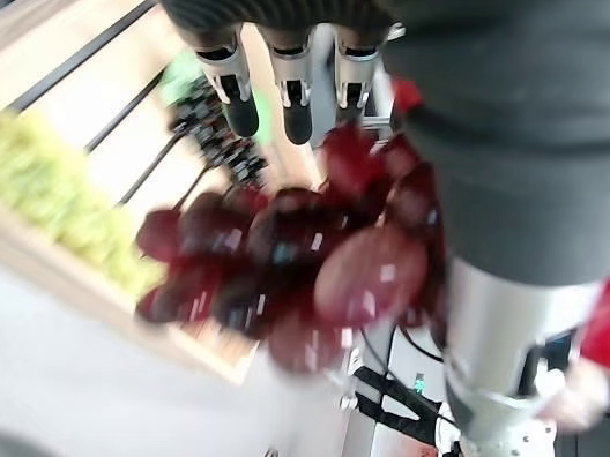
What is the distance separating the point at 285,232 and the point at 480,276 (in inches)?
2.53

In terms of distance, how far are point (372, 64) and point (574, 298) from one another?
0.10 metres

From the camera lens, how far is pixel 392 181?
0.12 meters

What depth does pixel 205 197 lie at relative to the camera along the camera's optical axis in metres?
0.13

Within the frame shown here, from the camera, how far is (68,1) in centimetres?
27.1

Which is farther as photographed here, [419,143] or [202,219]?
[202,219]

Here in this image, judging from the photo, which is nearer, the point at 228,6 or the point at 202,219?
the point at 228,6

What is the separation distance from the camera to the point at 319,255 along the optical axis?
112 mm

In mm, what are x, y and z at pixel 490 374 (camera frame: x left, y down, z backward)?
(-42, 33, -77)

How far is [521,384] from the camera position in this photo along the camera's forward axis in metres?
0.07

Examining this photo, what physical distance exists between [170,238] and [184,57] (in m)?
0.41

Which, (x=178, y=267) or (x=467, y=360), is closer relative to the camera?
(x=467, y=360)

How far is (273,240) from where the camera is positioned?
0.381ft

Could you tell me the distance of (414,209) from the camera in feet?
0.32

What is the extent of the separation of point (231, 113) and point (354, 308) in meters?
0.10

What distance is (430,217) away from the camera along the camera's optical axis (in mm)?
96

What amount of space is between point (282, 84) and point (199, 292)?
9.2 centimetres

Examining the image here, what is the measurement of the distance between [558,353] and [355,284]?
0.155ft

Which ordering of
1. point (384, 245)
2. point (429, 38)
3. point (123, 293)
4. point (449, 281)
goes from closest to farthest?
point (429, 38)
point (449, 281)
point (384, 245)
point (123, 293)

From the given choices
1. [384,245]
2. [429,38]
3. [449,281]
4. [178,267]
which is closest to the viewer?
[429,38]

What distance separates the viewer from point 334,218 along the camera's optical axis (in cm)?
12.3

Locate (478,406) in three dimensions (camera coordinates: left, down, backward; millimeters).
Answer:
(-43, 45, -85)

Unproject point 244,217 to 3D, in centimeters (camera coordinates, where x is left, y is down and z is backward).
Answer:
(2.1, -0.4, -12.7)
